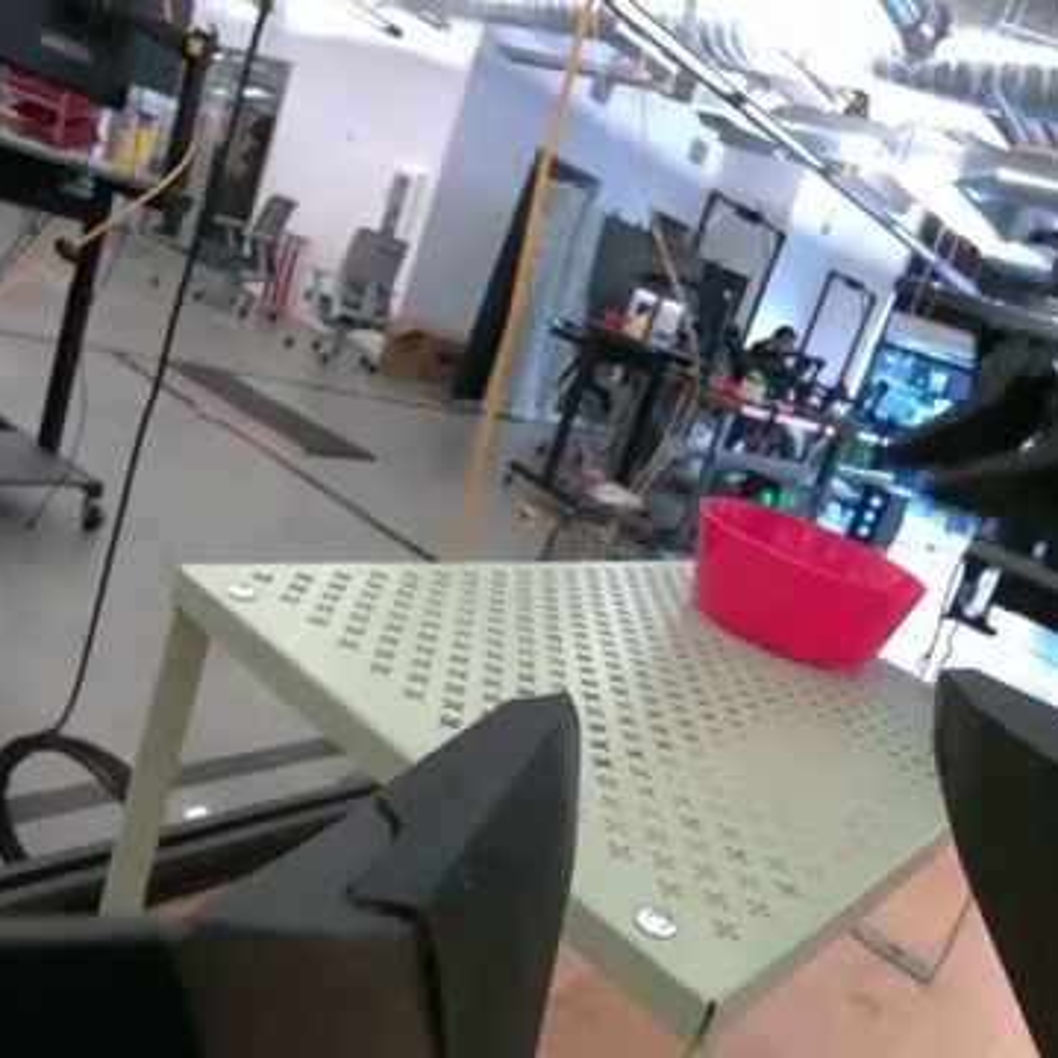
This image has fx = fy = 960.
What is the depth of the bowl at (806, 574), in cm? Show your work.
Actual size ≈ 10.4 cm
Edge pixels: (698, 547), (896, 630)
Size in pixels = sqrt((896 - 698)^2 + (630 - 547)^2) = 215 px
Distance = focal length * actual size / size in pixels = 960 * 10.4 / 215 = 46.4 cm
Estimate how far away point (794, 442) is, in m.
4.766
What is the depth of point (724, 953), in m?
0.203
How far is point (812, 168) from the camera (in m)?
4.816
